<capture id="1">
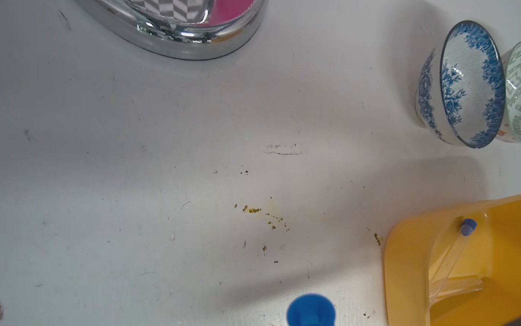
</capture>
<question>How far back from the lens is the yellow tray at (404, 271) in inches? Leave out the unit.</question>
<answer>8.7</answer>
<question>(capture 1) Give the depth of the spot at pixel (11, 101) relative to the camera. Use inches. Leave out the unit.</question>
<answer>6.8</answer>
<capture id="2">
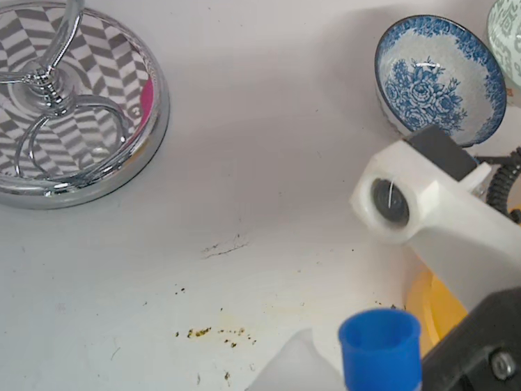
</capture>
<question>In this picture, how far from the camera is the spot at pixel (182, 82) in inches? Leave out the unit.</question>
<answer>15.7</answer>
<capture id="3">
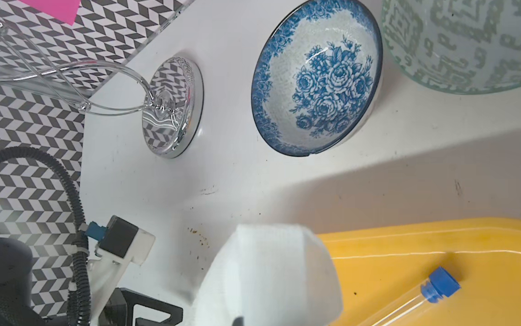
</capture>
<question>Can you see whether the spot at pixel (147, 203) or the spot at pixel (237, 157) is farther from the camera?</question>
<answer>spot at pixel (147, 203)</answer>
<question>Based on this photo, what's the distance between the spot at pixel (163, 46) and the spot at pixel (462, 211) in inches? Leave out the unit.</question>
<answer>18.3</answer>
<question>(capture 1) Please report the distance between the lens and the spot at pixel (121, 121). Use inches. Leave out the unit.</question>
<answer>7.5</answer>
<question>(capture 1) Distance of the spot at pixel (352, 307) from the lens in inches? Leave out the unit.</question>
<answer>9.6</answer>
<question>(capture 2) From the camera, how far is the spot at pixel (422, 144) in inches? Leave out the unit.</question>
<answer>7.4</answer>
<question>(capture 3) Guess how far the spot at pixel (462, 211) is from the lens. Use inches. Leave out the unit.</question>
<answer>8.4</answer>
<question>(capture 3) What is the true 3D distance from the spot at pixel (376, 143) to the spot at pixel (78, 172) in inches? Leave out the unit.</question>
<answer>29.7</answer>
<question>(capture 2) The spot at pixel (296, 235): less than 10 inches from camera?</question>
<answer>no</answer>
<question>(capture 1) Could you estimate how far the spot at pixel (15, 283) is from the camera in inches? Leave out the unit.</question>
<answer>6.4</answer>
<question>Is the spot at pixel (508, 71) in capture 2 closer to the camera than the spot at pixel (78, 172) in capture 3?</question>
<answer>yes</answer>
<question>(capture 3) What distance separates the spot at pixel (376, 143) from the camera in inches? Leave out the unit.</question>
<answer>10.0</answer>
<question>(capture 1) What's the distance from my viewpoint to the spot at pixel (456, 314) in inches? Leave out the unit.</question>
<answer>10.5</answer>
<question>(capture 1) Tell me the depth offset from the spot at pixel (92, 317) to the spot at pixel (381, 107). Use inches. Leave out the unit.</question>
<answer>4.2</answer>
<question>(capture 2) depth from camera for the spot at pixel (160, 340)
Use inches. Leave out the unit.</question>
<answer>13.4</answer>
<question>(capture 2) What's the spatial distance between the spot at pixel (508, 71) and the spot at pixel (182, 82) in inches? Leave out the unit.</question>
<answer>12.6</answer>
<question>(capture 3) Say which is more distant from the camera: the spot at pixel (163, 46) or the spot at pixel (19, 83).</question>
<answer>spot at pixel (19, 83)</answer>
